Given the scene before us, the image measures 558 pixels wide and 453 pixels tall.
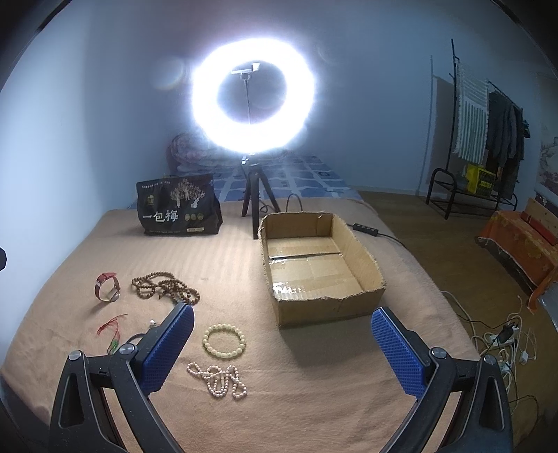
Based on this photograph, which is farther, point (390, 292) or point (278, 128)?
point (278, 128)

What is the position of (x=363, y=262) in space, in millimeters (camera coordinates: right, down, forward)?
(149, 36, 362)

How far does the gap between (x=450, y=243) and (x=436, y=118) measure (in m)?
1.350

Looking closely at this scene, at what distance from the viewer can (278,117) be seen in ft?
1.355

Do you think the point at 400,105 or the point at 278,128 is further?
the point at 400,105

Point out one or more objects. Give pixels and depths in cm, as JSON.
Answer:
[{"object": "tan blanket", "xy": [314, 401], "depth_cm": 20.5}, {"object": "cardboard box", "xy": [366, 300], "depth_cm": 28.2}]

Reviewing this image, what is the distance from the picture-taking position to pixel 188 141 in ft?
3.595

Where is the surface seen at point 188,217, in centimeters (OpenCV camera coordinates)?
(-23.6, -6.4, 51.4)

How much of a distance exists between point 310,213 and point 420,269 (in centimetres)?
29.3

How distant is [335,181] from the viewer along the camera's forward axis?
1012mm

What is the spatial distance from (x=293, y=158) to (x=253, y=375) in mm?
1512

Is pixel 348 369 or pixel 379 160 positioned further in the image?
pixel 379 160

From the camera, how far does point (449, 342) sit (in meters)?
0.247

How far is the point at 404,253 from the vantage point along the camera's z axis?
1.524 feet

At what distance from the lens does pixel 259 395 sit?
0.695 ft

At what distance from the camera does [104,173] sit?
23.50 inches

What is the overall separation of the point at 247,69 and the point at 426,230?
1.470 meters

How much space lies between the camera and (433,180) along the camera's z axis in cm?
155.9
